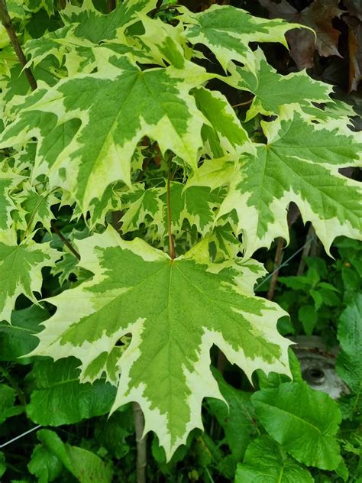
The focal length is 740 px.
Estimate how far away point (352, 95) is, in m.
0.567
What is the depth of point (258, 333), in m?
0.412
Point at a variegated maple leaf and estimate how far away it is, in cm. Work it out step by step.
Position in the image: (163, 328)
Endpoints: (50, 300), (286, 351)
Apparent size = sqrt((286 - 50)^2 + (351 - 300)^2) = 241 px
Physical size: about 13.5 cm
Distance = focal length * physical size / apparent size = 740 * 13.5 / 241 = 41.5 cm
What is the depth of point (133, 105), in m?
0.373
